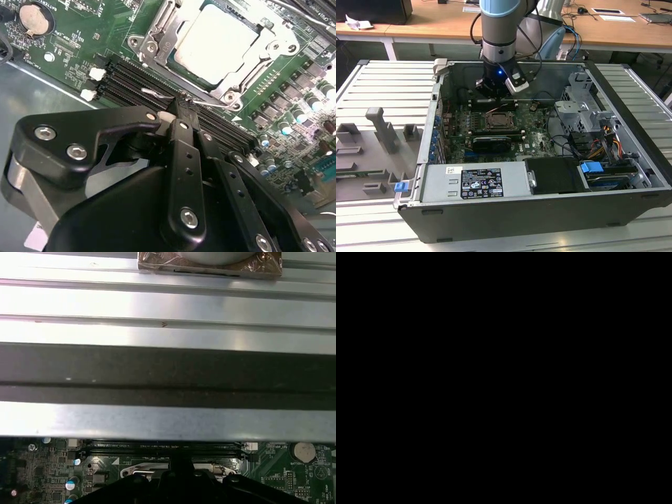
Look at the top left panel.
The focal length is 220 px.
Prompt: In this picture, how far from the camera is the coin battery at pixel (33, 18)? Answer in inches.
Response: 5.8 in

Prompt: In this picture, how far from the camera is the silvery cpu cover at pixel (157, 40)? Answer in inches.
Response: 5.9 in

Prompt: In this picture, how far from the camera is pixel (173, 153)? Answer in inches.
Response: 3.5 in

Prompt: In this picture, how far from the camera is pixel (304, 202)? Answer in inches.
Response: 8.2 in

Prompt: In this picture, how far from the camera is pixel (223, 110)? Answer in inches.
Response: 7.2 in

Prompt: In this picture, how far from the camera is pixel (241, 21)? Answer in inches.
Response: 5.4 in

